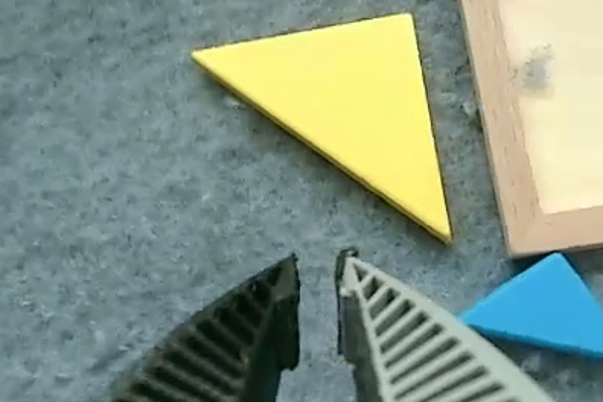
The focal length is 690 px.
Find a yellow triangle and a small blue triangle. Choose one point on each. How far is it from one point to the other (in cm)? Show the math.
Yellow triangle: at (341, 86), depth ≈ 19.7 cm
Small blue triangle: at (544, 306), depth ≈ 17.1 cm
Difference in the image plane ≈ 7.7 cm
Depth difference = 19.7 − 17.1 = 2.6 cm
Distance = √(difference in the image plane² + depth difference²) = √(7.7² + 2.6²) = 8.1 cm
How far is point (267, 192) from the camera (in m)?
0.201
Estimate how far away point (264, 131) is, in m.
0.207
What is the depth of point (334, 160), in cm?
19.2
